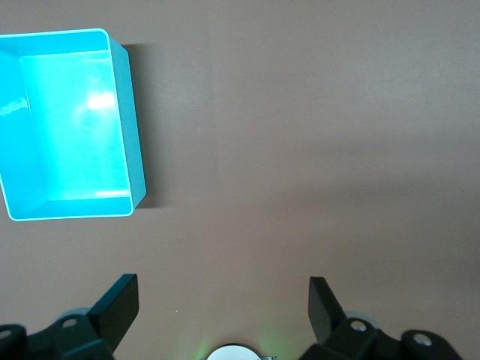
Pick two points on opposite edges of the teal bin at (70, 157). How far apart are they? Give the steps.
Physical size ≈ 32.5 cm
Opposite edges: (65, 31), (74, 217)
Size in the image = √((74 - 65)² + (217 - 31)²) = 186 px
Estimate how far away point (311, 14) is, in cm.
54.2
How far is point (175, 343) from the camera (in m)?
0.71
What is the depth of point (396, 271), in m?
0.66
